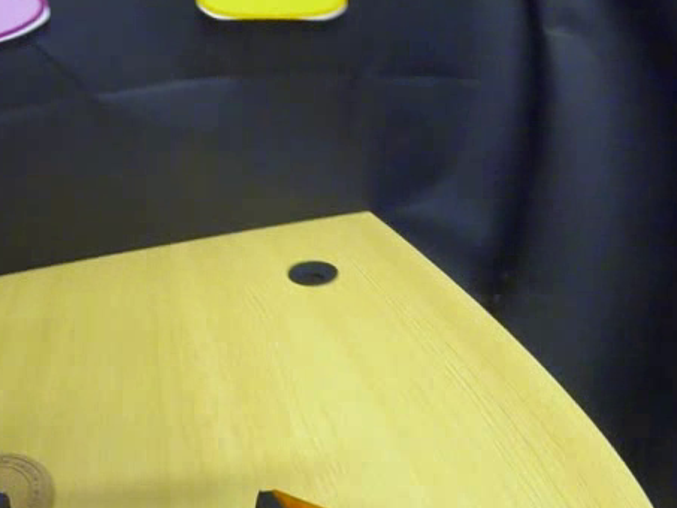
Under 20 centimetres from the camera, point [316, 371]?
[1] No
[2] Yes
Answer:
1
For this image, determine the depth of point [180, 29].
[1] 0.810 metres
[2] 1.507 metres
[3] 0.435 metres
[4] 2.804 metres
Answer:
3
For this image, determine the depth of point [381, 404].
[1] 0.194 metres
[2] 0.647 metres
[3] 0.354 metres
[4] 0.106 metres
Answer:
3
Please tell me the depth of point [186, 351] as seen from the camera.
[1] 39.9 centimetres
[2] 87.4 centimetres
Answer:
1
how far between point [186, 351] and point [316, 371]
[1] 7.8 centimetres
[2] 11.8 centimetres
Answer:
2
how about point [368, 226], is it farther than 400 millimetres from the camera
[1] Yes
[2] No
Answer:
1
